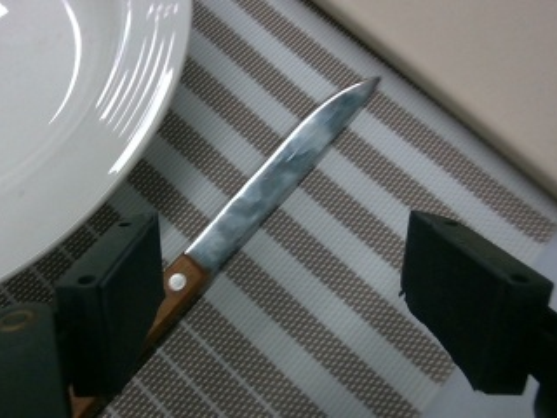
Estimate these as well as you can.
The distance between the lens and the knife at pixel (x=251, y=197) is 15.2 cm.
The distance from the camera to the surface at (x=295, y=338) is 14.4 cm.
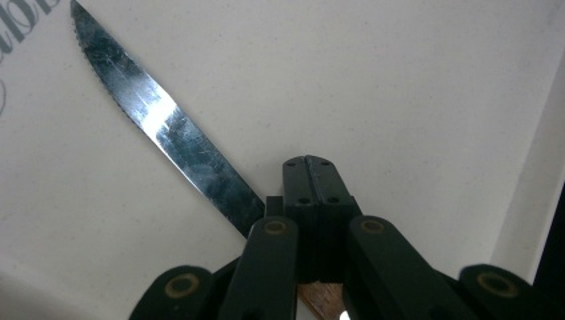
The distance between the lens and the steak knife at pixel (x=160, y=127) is 10.7 cm.
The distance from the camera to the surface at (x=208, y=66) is 11.4 cm.
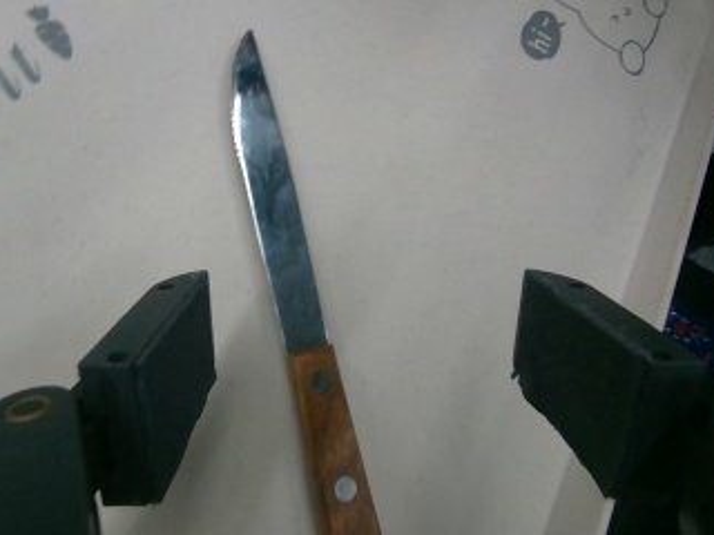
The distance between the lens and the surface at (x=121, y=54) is 15.0 cm.
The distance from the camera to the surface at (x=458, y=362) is 15.9 cm.
